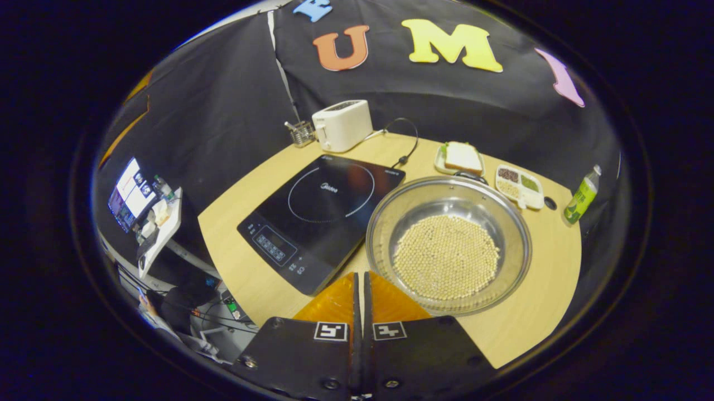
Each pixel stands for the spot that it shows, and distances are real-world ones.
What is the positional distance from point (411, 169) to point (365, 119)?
0.31 meters

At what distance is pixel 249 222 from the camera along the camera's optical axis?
0.32 meters

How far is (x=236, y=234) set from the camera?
1.194 feet

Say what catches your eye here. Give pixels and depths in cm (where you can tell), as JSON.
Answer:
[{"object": "black induction cooktop", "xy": [321, 211], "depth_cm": 32.3}, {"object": "green bottle", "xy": [580, 196]}, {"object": "steel pot", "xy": [380, 223], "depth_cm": 28.1}, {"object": "divided dish", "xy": [519, 186]}, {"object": "wire utensil holder", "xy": [300, 132]}, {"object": "screen", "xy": [133, 195]}]

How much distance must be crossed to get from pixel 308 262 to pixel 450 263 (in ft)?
0.73

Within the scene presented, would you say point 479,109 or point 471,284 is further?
point 479,109

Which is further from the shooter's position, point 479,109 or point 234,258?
point 479,109

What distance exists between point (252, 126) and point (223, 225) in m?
0.57

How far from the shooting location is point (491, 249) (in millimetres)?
242

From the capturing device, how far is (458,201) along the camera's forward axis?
1.011 feet

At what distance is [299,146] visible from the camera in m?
0.66

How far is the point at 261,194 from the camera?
0.47 m

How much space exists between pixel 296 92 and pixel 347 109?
58.2 cm

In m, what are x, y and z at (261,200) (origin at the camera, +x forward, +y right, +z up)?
(0.446, -0.266, 0.012)

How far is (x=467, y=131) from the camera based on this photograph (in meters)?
0.56

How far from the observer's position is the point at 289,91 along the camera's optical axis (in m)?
0.77

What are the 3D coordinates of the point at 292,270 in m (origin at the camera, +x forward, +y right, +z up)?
(0.240, -0.099, -0.112)

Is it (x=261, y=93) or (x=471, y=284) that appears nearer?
(x=471, y=284)
